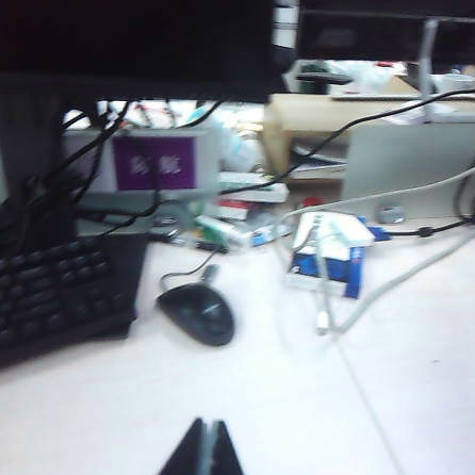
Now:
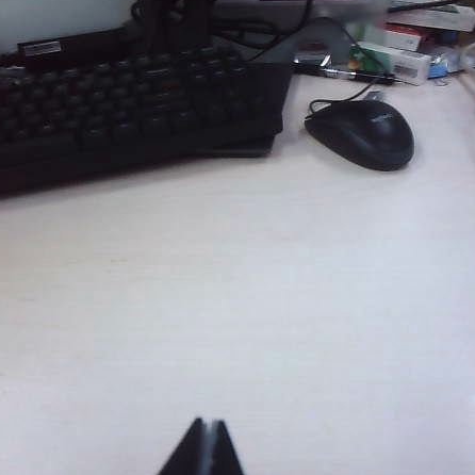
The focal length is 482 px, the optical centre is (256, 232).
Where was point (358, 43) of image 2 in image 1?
[199, 217]
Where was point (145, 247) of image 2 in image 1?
[25, 447]
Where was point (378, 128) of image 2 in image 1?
[209, 315]
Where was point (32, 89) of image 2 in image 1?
out of view
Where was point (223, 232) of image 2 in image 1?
[89, 423]
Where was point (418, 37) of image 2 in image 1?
[245, 210]
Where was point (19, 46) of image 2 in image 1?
out of view
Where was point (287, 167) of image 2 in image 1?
[141, 349]
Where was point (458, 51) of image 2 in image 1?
[274, 221]
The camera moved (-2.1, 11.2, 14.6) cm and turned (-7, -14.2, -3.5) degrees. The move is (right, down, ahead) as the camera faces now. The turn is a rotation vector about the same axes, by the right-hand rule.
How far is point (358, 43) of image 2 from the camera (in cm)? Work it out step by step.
Same point in image 1: (199, 217)
Lens distortion: small
Without the rotation = (199, 217) rotated by (7, 14.2, 3.5) degrees = (322, 157)
Disparity in y = 157 - 43 = 114 px
Pixels from centre = 157 - 232 = -75 px
Depth = (focal length · move down - pixels from centre · move ahead) / disparity = (482 · 11.2 - (-75) · 14.6) / 114 = (5398.4 - (-1095)) / 114 = 6493.4 / 114 = 57.0 cm
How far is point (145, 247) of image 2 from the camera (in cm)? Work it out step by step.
Same point in image 1: (25, 447)
Lens distortion: small
Without the rotation = (25, 447) rotated by (7, 14.2, 3.5) degrees = (156, 356)
Disparity in y = 356 - 247 = 109 px
Pixels from centre = 356 - 232 = 124 px
Depth = (focal length · move down - pixels from centre · move ahead) / disparity = (482 · 11.2 - 124 · 14.6) / 109 = (5398.4 - 1810.4) / 109 = 3588 / 109 = 32.9 cm
